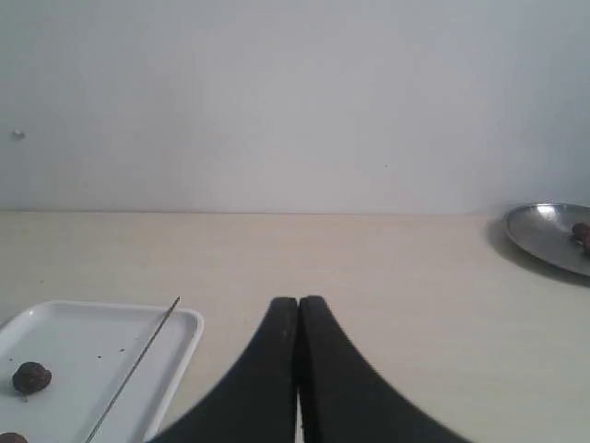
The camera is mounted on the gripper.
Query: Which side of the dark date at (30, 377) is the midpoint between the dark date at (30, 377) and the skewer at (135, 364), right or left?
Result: right
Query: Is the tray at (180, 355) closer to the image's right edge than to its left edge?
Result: no
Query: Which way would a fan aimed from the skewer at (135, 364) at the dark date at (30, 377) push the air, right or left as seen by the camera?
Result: left
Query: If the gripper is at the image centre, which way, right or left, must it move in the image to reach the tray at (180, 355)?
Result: left
